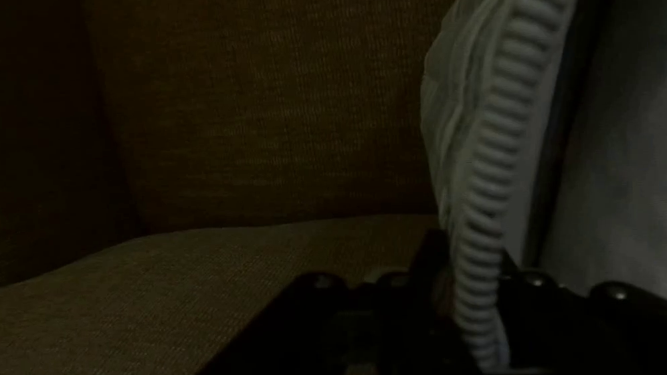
Let me know the depth of the surface at (317, 37).
[1] 26.2 cm
[2] 43.0 cm
2
Compute the depth of the surface at (27, 188) in camera coordinates.
[1] 102.4 cm
[2] 405.4 cm
[3] 203.7 cm
[4] 51.4 cm
4
Which is closer to the camera if you compare the surface at (63, 304) and the surface at (345, 206)?
[1] the surface at (345, 206)
[2] the surface at (63, 304)
2
how far away is the surface at (63, 304) from the surface at (27, 188)
[1] 36.6 cm
[2] 18.7 cm
2
